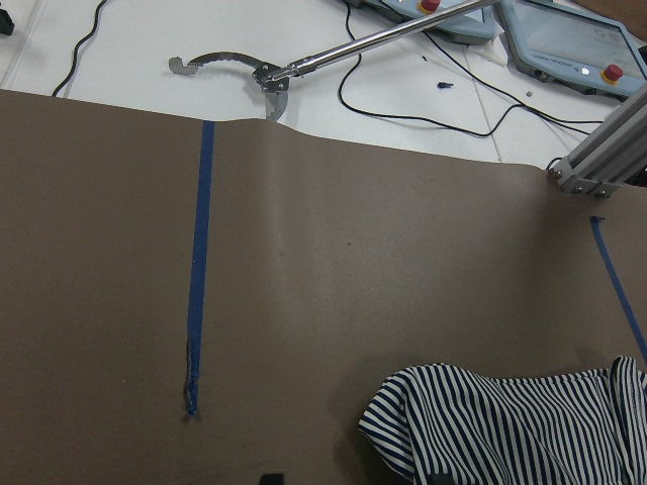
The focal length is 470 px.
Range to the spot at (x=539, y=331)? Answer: 16.0 inches
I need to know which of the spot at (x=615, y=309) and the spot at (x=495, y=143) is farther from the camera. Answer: the spot at (x=495, y=143)
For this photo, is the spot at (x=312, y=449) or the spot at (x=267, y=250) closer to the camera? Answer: the spot at (x=312, y=449)
